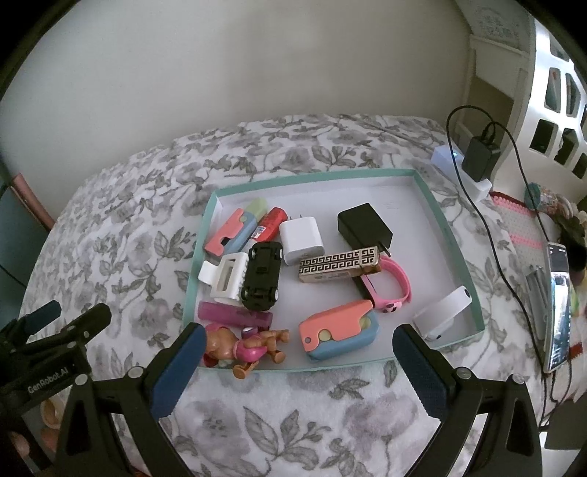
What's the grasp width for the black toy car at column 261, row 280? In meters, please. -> My estimate is 0.036 m.
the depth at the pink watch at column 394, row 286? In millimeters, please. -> The camera is 217 mm from the pink watch at column 394, row 286.
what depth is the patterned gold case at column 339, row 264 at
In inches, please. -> Looks like 8.1 in.
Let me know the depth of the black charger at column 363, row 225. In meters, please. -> About 0.226 m from the camera.
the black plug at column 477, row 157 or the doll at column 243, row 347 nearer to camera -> the doll
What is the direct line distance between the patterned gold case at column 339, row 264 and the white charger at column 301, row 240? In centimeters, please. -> They're about 4.8 cm apart.
